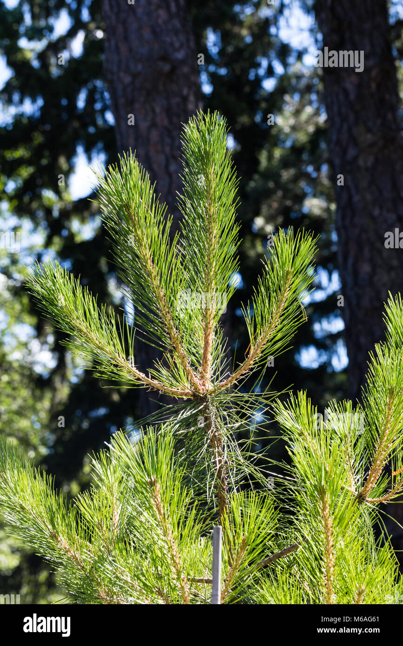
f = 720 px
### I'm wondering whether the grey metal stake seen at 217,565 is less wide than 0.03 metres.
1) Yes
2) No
1)

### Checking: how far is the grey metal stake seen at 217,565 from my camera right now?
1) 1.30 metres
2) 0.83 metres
1)

